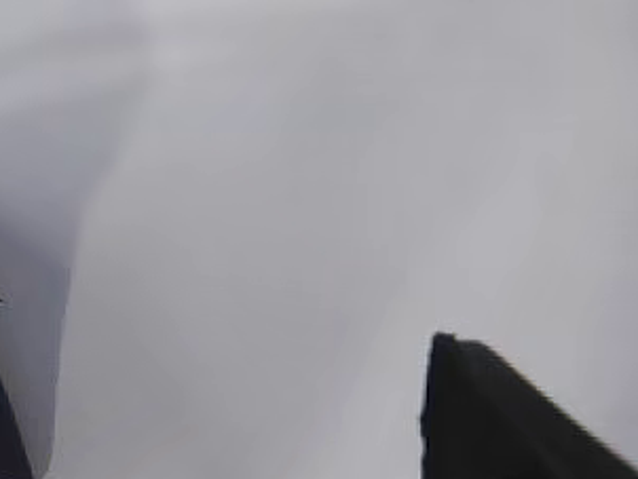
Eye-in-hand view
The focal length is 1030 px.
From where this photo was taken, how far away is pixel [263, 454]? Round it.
35 centimeters

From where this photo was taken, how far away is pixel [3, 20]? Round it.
38 centimeters

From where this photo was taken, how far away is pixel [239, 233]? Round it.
37 centimeters

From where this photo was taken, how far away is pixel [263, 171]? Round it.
37 centimeters

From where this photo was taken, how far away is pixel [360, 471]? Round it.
35 centimeters

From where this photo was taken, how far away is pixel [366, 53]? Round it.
37 centimeters

